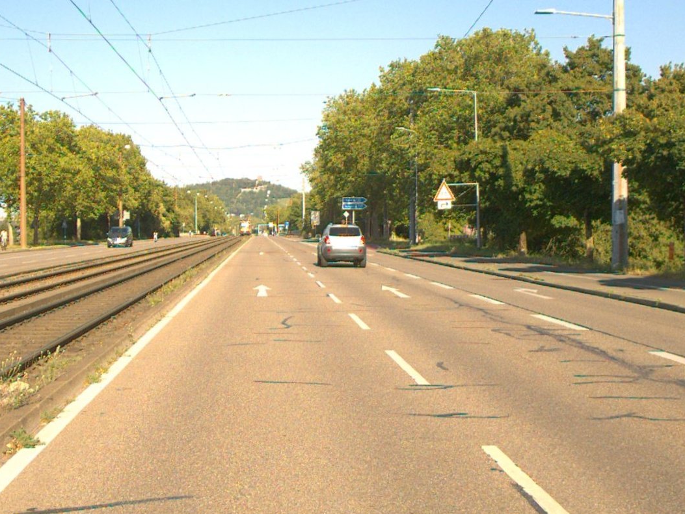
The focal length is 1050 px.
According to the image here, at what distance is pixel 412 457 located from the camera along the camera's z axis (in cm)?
720

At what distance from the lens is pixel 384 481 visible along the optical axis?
21.4ft

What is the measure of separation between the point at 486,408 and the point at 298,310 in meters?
10.8

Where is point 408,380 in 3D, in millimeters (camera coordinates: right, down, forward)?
(675, 1206, 10803)

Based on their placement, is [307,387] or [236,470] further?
[307,387]

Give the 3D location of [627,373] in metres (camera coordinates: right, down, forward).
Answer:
(3.05, 1.19, 11.47)

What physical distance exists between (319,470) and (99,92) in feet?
94.0

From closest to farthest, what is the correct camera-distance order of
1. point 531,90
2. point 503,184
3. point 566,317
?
1. point 566,317
2. point 503,184
3. point 531,90

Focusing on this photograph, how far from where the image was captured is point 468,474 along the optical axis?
6.79m

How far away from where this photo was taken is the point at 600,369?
38.9ft

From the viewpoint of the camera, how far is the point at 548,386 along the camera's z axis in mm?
10592

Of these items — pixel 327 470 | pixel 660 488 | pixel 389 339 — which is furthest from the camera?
pixel 389 339

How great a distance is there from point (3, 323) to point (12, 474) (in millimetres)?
13540

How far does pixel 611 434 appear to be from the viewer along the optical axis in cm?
805

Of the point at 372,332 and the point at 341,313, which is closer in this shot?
the point at 372,332

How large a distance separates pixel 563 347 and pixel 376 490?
325 inches

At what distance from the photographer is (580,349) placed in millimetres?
13746

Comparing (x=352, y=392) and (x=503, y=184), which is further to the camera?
(x=503, y=184)

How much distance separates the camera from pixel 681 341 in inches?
590

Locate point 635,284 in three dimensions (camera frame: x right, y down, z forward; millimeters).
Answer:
(7485, 650, 27280)

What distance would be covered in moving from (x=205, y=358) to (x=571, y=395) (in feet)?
14.9

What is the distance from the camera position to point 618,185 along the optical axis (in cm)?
3528

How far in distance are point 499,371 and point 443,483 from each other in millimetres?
5188
